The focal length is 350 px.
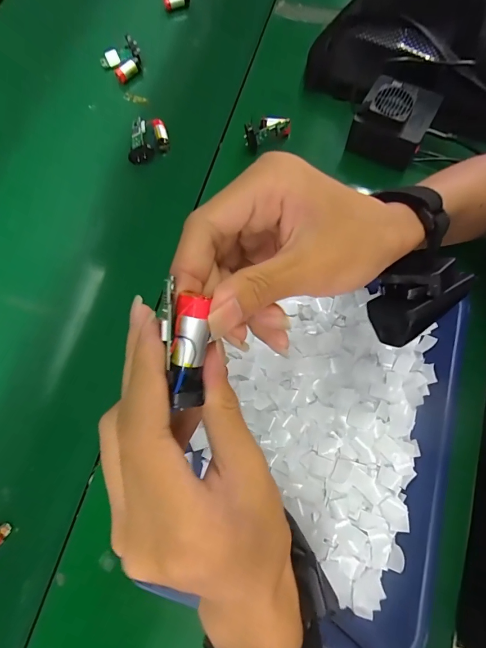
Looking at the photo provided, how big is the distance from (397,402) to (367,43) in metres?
0.410

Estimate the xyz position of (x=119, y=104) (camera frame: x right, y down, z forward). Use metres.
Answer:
(-0.164, -0.291, 0.467)

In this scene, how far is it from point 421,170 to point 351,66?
150 millimetres

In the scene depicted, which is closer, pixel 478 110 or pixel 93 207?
pixel 478 110

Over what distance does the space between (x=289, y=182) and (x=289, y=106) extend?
0.412 metres

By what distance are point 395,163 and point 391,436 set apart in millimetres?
308

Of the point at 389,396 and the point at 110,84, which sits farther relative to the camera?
the point at 110,84

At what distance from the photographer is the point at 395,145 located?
39.2 cm

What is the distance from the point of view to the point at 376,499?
304mm

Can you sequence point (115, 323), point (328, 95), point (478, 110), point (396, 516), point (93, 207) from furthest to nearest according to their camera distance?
point (115, 323) → point (93, 207) → point (328, 95) → point (478, 110) → point (396, 516)

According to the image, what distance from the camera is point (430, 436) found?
12.10 inches

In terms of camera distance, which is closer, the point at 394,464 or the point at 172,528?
the point at 172,528

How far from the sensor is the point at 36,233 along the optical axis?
0.548 meters

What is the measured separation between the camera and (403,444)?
317 millimetres

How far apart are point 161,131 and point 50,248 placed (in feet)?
0.871

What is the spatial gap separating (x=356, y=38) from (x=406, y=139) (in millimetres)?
147

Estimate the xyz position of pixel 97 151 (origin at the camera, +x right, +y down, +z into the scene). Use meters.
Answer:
(-0.206, -0.244, 0.496)

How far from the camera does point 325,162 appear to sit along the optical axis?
20.47 inches

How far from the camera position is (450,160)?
1.317 feet

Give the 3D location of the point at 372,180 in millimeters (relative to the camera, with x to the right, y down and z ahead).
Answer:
(167, -185, 454)

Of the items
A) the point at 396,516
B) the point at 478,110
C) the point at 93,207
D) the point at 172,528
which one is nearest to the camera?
the point at 172,528

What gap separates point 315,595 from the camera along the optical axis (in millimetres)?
210

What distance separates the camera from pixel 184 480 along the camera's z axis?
0.122m
